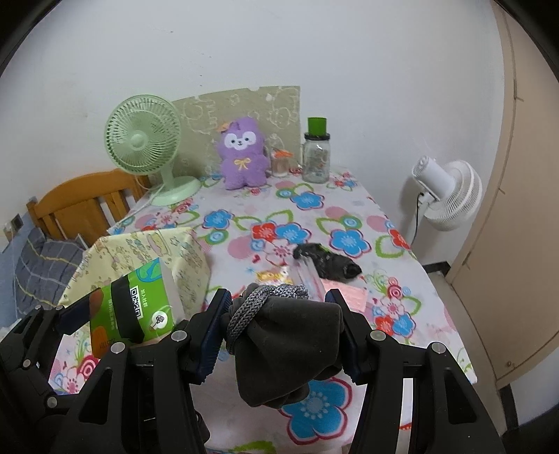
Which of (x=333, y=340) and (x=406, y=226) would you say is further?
(x=406, y=226)

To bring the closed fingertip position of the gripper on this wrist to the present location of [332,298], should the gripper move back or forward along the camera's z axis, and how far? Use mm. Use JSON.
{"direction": "back", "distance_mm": 25}

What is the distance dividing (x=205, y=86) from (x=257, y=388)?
725 mm

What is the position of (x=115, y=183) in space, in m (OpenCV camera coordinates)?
(-0.617, -0.214, 0.628)

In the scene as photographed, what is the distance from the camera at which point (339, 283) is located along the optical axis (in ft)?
1.005

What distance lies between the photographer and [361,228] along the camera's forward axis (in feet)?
1.401

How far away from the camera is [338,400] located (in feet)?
0.604

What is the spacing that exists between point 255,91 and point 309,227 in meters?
0.461

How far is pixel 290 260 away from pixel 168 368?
0.318 meters

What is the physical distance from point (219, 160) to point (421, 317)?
70.6cm

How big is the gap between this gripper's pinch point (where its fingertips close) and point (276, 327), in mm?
47

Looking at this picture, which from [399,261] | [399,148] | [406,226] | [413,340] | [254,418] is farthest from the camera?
[406,226]

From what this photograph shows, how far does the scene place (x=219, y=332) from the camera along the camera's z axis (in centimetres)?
8.9

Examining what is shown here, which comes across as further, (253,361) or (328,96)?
(328,96)

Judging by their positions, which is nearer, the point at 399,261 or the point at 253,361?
the point at 253,361

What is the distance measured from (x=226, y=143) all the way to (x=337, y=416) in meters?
0.650

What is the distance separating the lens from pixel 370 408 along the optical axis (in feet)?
0.134

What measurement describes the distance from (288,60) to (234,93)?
195mm

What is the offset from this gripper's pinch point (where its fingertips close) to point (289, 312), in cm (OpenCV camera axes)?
(0.4, -0.7, -4.7)

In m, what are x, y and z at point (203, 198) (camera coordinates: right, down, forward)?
(-0.205, -0.112, 0.566)

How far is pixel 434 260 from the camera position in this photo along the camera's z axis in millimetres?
1095

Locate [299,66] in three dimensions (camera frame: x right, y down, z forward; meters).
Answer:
(0.067, -0.527, 0.498)

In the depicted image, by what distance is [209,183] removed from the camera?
64.7 centimetres

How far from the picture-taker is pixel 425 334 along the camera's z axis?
0.754 feet

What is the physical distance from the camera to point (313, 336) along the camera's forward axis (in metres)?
0.076

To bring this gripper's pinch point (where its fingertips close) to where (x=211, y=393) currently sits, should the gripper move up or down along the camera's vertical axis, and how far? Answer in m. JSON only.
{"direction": "down", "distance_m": 0.144}

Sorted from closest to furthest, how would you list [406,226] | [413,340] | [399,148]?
1. [413,340]
2. [399,148]
3. [406,226]
